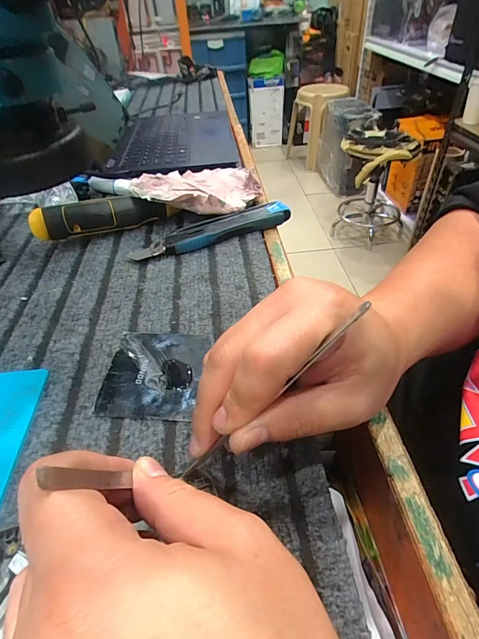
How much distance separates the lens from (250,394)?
159 millimetres

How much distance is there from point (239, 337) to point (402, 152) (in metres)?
1.636

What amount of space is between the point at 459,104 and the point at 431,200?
0.333 metres

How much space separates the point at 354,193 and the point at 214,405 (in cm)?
231.5

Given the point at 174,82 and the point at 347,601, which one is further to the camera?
the point at 174,82

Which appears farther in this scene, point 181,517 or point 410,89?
point 410,89

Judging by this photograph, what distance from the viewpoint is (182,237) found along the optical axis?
0.379m

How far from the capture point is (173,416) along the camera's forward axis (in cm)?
23.6

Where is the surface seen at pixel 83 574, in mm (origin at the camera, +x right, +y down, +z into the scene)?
(-42, 68, 95)

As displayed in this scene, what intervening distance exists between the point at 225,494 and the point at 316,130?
8.949ft

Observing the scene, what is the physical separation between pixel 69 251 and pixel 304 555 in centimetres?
36.4

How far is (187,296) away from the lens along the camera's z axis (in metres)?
0.329

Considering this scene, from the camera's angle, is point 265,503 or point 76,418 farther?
point 76,418

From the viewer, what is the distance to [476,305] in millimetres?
279

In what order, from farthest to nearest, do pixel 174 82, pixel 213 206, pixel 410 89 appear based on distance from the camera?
pixel 410 89 → pixel 174 82 → pixel 213 206

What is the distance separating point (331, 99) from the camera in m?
2.337

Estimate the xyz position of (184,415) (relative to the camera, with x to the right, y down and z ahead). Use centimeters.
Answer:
(-3.7, 6.4, 23.5)

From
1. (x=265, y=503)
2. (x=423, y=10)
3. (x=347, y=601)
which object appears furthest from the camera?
(x=423, y=10)

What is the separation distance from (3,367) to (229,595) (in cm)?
25.4

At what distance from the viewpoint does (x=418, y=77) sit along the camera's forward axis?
206.2 cm

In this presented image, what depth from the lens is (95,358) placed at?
0.910 feet

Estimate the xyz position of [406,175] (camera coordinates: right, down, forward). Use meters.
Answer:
(0.912, -0.785, 1.942)

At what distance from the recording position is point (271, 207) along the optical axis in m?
0.417
